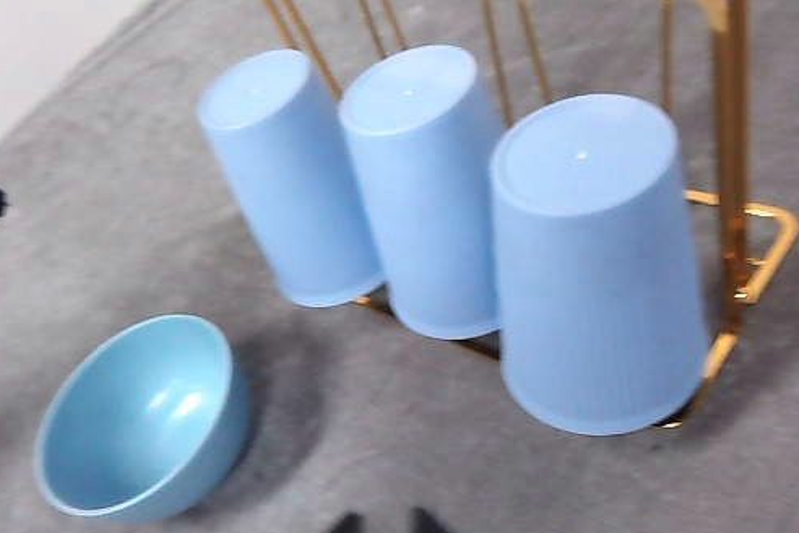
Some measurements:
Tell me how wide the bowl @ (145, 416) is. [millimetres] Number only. 120
